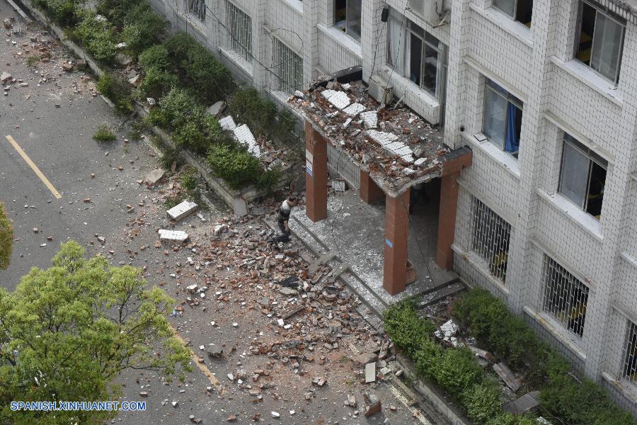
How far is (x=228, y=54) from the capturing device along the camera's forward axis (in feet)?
110

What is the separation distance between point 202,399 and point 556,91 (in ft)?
34.0

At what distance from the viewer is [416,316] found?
80.8 ft

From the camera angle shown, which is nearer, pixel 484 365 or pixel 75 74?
pixel 484 365

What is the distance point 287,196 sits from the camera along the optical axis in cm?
2983

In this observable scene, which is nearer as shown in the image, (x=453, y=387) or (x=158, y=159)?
(x=453, y=387)

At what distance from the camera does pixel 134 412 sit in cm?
2358

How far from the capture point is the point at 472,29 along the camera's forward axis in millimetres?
22672

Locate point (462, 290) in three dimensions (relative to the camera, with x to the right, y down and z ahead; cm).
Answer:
(359, 193, 2608)

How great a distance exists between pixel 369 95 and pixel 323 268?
460 cm

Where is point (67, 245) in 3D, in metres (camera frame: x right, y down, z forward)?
(-4.87, 0.64, 20.28)

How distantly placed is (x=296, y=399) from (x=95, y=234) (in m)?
8.37

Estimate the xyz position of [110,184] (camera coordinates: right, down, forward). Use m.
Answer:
(-6.10, -0.82, 30.58)

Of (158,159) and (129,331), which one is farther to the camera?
(158,159)

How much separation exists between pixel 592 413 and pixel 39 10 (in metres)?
25.8

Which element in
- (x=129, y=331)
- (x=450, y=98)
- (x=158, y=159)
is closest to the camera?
(x=129, y=331)

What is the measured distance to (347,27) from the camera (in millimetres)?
27812

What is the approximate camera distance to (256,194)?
29.5 meters

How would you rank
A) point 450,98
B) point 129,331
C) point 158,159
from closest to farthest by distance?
1. point 129,331
2. point 450,98
3. point 158,159

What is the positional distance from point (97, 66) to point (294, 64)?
321 inches

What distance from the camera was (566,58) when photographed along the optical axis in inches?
805

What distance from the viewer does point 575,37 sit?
2025cm

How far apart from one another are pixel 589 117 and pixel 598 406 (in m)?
6.14
